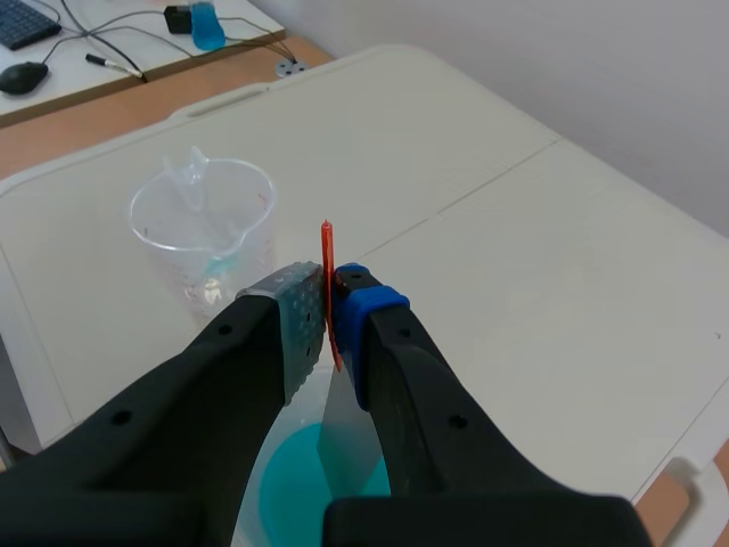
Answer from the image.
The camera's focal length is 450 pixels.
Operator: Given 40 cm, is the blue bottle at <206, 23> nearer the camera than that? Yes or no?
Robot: no
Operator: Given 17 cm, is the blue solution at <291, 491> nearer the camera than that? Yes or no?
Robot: no
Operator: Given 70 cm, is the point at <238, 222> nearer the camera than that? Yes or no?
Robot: yes
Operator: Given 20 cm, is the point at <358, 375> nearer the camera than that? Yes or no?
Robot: yes
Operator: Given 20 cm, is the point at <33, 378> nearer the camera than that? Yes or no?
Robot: no
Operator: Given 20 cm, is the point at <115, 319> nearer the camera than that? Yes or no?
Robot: no
